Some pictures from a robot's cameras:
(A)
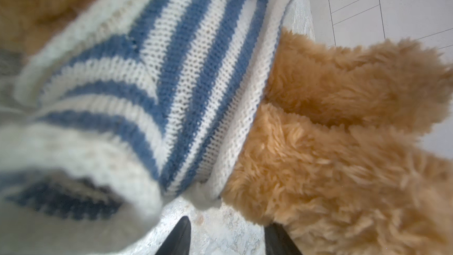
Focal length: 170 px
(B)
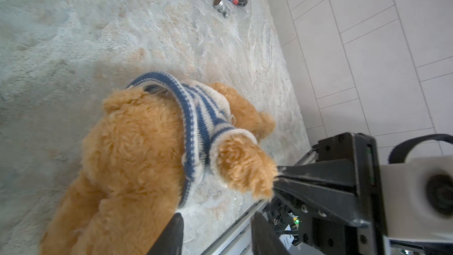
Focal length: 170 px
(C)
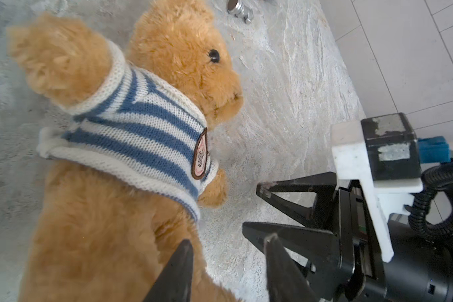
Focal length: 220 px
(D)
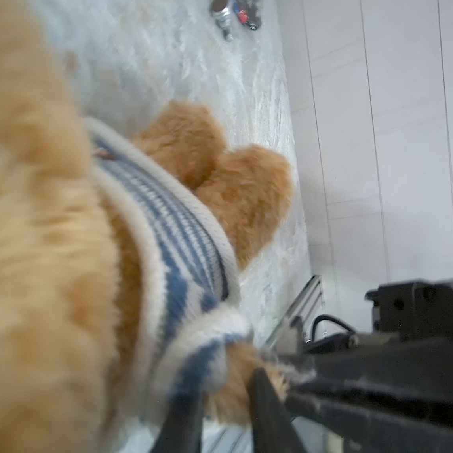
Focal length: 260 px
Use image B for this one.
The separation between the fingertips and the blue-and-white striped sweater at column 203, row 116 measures 83 millimeters.
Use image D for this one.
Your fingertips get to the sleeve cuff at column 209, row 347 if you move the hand 4 millimeters to the left, 20 millimeters up and 3 millimeters back.
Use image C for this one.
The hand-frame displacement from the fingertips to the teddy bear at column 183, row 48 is 35 millimeters to the left, 57 millimeters up and 124 millimeters forward.
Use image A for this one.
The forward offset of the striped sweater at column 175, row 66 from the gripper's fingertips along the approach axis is 6 millimeters.
